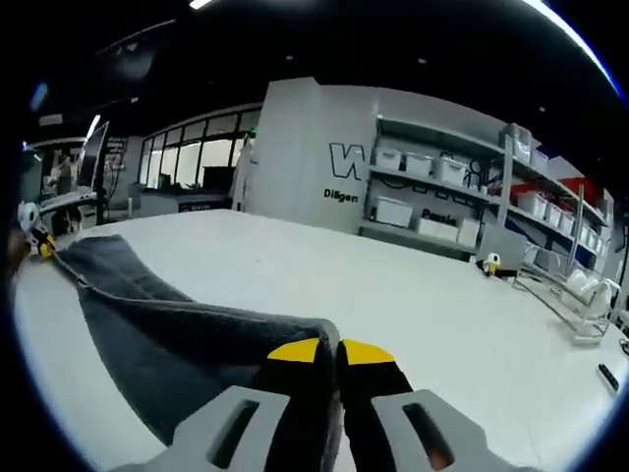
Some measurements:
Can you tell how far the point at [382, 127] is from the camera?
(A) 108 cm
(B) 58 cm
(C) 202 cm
(C)
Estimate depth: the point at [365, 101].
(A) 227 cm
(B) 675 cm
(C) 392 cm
(A)
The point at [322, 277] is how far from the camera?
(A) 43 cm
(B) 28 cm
(A)
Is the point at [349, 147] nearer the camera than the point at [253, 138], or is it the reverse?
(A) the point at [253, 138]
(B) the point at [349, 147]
(B)
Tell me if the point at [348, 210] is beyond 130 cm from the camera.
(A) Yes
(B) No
(A)
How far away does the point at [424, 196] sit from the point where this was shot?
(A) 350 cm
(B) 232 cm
(B)
